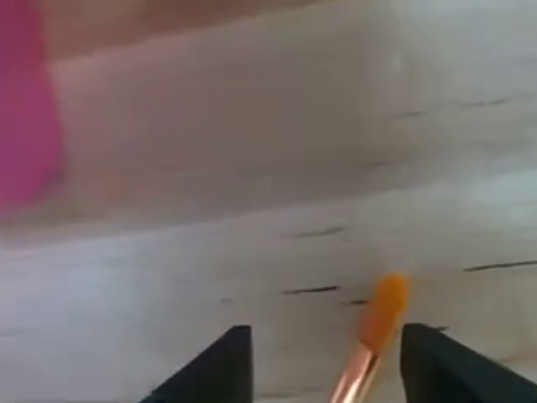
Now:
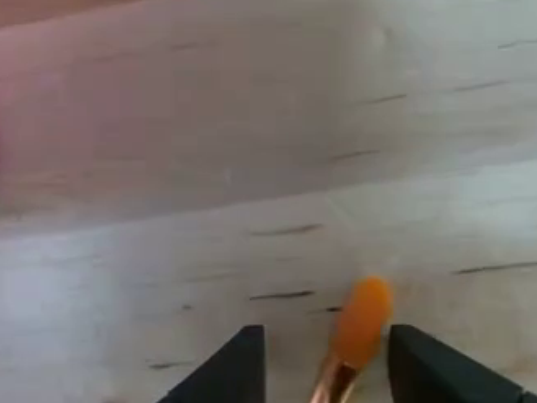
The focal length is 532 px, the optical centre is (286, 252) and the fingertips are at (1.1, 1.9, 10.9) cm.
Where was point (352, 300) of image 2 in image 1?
[374, 294]
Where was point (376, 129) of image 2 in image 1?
[396, 142]
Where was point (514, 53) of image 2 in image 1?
[522, 72]
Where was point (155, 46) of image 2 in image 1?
[200, 72]
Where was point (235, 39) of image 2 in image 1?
[268, 65]
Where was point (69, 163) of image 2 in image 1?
[126, 175]
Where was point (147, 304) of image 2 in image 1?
[190, 298]
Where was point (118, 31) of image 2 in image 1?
[168, 59]
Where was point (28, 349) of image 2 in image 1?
[90, 338]
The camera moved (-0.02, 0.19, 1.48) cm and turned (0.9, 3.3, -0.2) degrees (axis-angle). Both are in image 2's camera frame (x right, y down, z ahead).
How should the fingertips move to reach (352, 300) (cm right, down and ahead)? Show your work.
Same point in image 1: (374, 294)
Lens distortion: small
Corrected for the turn = (374, 294) rotated by (-0.9, -3.3, 0.2) degrees = (343, 302)
Parallax in x = 343 - 352 = -9 px, too small to triangulate
Estimated depth ≈ 11.0 cm
Right of the camera = (x - centre x) * depth / focal length = (352 - 286) * 11.0 / 532 = 1.4 cm
Down from the camera = (y - centre y) * depth / focal length = (300 - 252) * 11.0 / 532 = 1.0 cm
From the fingertips = (right, down, depth) - fingertips = (1.4, 1.0, 11.0) - (1.1, 1.9, 10.9) = (0.3, -0.9, 0.1) cm
If I closed now, would that point be between the fingertips? yes
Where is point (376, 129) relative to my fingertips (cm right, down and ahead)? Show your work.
Same point in image 1: (396, 142)
Lens distortion: small
Corrected for the turn = (396, 142) rotated by (-0.9, -3.3, 0.2) degrees = (364, 152)
Parallax in y = 152 - 129 = 23 px
Pixels from centre = 152 - 252 = -100 px
Depth = (focal length * move down - pixels from centre * move ahead) / parallax = (532 * 0.19 - (-100) * 1.48) / 23 = (101.08 - (-148)) / 23 = 249.08 / 23 = 10.8 cm
Right of the camera = (x - centre x) * depth / focal length = (376 - 286) * 10.8 / 532 = 1.8 cm
Down from the camera = (y - centre y) * depth / focal length = (129 - 252) * 10.8 / 532 = -2.5 cm
From the fingertips = (right, down, depth) - fingertips = (1.8, -2.5, 10.8) - (1.1, 1.9, 10.9) = (0.7, -4.4, -0.1) cm
If I closed now, would that point be between the fingertips? no
